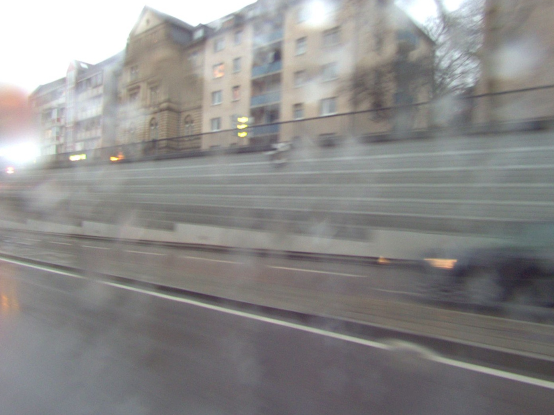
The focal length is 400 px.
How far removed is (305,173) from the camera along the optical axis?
16540mm

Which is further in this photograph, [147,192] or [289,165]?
[147,192]

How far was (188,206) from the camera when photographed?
70.9 ft

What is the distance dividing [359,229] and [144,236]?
47.9 feet

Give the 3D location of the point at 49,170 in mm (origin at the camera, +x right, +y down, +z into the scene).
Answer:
(-19767, -3147, 34164)

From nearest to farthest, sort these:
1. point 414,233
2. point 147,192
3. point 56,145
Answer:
point 414,233, point 147,192, point 56,145

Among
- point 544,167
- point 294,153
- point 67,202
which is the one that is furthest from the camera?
point 67,202

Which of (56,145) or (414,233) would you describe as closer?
(414,233)

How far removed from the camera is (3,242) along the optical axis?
24144 millimetres

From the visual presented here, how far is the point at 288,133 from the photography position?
118 feet

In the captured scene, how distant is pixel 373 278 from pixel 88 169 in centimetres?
2392

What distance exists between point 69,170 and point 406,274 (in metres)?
28.3

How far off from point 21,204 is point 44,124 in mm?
38209

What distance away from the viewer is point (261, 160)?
18133mm

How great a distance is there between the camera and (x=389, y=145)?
1420cm

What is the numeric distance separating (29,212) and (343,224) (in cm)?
3430

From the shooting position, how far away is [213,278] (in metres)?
19.8

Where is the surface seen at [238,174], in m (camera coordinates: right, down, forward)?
(-1.86, -1.54, 19.12)

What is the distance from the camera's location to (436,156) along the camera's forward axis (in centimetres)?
1316

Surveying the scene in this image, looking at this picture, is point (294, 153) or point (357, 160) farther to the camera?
point (294, 153)

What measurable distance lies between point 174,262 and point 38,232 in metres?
20.7

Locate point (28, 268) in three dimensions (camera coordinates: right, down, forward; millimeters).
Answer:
(-6855, 1638, 10811)

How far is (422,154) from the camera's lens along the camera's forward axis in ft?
44.2
